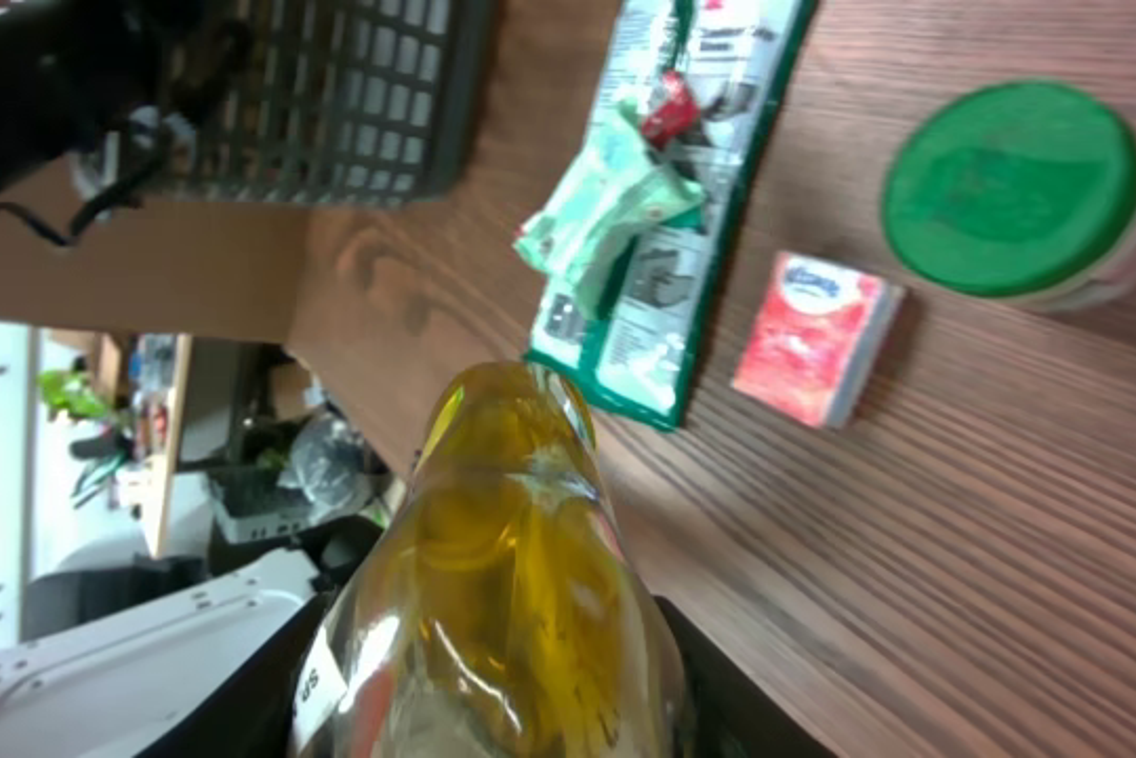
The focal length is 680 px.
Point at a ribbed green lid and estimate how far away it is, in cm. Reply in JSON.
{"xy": [1015, 180], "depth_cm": 20.9}
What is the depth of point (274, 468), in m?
2.52
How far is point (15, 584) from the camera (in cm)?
238.6
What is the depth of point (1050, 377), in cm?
26.8
